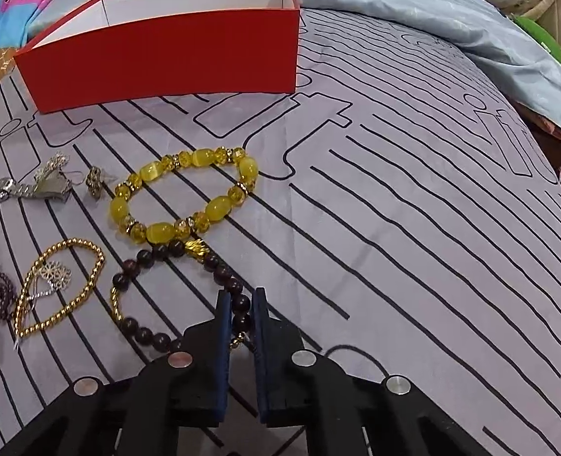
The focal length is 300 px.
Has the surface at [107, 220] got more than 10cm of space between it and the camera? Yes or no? yes
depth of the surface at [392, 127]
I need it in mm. 197mm
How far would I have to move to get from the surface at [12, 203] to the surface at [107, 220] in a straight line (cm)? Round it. 9cm
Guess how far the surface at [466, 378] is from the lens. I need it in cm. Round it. 11cm
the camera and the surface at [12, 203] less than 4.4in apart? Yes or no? no
